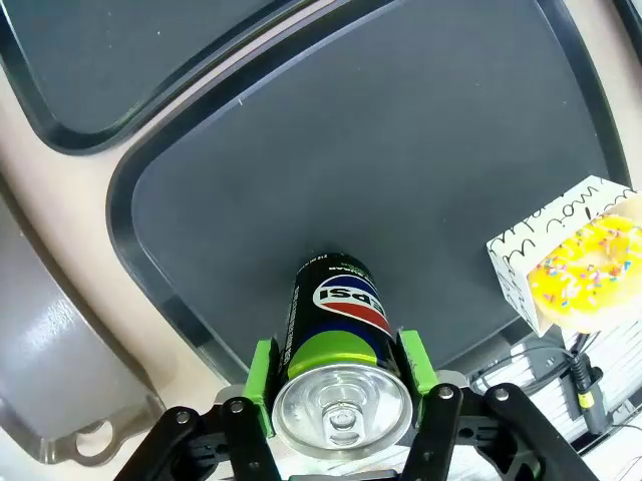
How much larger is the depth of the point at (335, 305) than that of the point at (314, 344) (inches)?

Approx. 0.9 inches

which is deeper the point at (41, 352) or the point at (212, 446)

The point at (41, 352)

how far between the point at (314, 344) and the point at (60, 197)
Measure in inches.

Approx. 8.4 inches

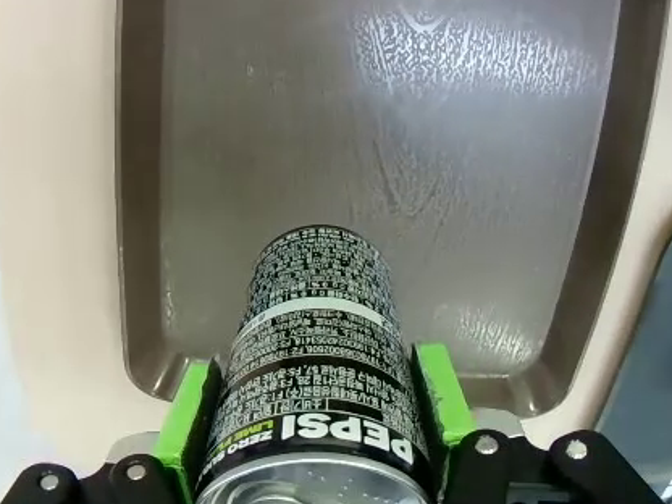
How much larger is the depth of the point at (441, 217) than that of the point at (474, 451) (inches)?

Approx. 8.8 inches

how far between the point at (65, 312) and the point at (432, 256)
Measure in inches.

Approx. 9.3 inches

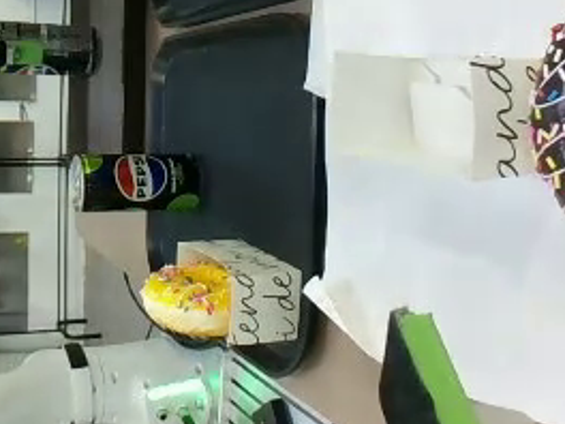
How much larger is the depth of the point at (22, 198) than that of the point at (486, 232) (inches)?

Approx. 129.6 inches

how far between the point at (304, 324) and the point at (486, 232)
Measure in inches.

Approx. 7.6 inches

